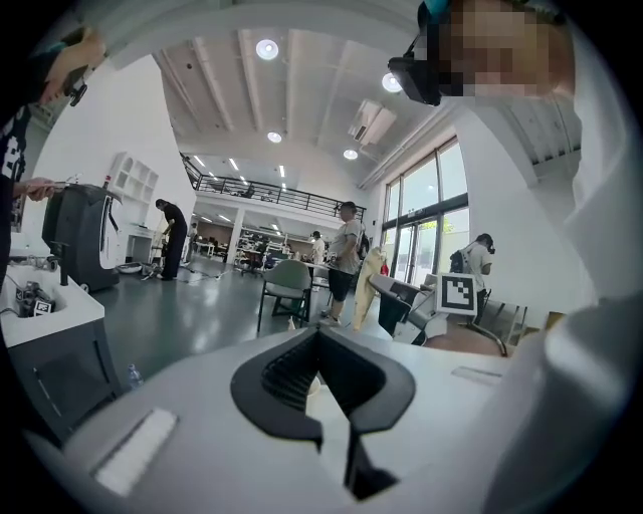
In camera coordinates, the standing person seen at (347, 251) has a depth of 1.82 meters.
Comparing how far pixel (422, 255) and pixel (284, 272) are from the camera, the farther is pixel (422, 255).
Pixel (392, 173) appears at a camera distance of 4.82 meters.
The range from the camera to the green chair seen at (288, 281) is 1.39 meters.
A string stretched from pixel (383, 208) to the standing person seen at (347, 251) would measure 4.74 meters.
